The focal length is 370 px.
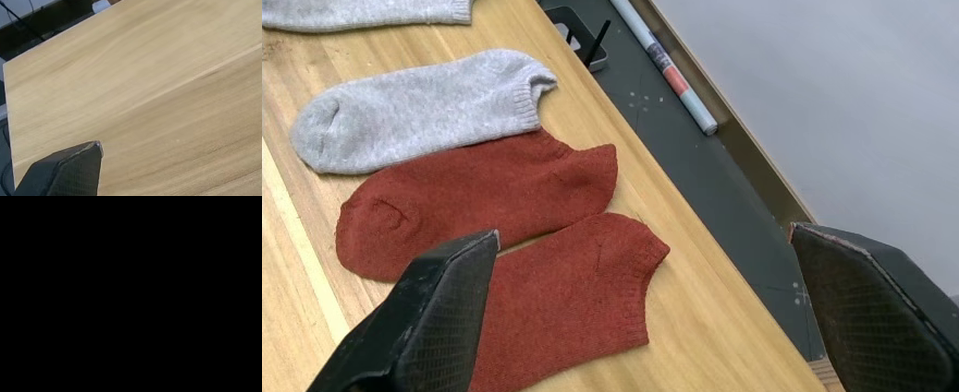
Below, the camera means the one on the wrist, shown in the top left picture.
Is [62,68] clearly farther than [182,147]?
Yes

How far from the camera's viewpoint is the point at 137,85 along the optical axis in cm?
30.2

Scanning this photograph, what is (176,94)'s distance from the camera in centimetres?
27.7

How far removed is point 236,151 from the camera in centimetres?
22.9

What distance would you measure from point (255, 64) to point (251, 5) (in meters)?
0.056

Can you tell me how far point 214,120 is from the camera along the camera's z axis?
0.818 ft

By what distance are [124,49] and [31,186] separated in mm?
261

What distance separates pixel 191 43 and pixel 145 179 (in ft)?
0.383

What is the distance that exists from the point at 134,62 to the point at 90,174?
0.735 ft

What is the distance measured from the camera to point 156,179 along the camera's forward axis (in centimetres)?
25.0

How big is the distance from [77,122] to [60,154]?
22.5 cm

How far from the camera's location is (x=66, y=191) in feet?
0.264

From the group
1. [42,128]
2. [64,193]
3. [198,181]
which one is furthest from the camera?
[42,128]

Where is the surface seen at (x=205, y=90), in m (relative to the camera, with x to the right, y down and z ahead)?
(0.055, -0.006, 0.266)

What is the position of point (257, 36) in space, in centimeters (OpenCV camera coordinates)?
(9.6, -4.7, 26.5)

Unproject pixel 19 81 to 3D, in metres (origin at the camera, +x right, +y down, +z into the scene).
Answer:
(-0.105, -0.016, 0.374)

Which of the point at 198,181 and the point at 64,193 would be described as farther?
the point at 198,181

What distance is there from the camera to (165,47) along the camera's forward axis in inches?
12.09

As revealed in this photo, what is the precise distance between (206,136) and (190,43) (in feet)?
0.284

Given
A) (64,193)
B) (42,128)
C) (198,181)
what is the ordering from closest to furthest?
(64,193), (198,181), (42,128)

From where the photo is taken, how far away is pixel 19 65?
38.3 cm

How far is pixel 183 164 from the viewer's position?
24.5cm
